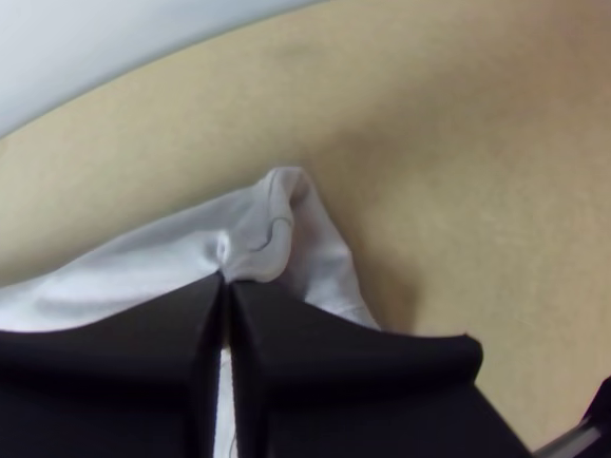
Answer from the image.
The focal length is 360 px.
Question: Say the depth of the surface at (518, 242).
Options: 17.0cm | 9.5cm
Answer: 17.0cm

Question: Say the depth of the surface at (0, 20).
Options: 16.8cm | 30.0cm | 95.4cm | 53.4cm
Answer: 16.8cm

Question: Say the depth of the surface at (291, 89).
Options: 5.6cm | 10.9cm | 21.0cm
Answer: 21.0cm

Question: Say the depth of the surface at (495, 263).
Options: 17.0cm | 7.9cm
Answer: 17.0cm

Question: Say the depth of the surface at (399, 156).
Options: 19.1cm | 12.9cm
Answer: 19.1cm

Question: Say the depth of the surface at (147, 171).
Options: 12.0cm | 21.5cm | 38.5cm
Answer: 21.5cm

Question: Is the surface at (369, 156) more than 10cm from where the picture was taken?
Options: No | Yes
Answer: Yes

